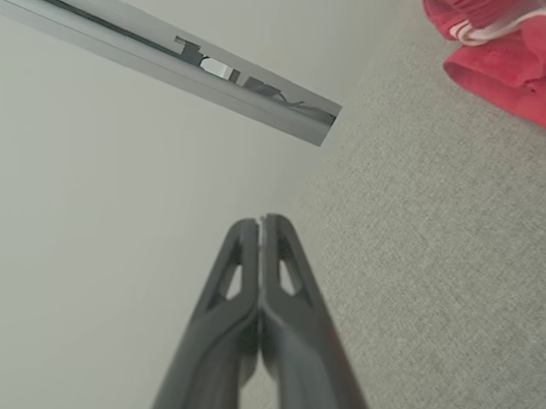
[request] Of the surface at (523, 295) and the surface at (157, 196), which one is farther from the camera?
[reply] the surface at (157, 196)
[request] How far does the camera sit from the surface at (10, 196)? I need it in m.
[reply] roughly 0.706 metres
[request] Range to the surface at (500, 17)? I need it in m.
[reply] roughly 0.200 metres
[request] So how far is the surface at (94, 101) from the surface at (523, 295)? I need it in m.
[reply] roughly 0.604 metres
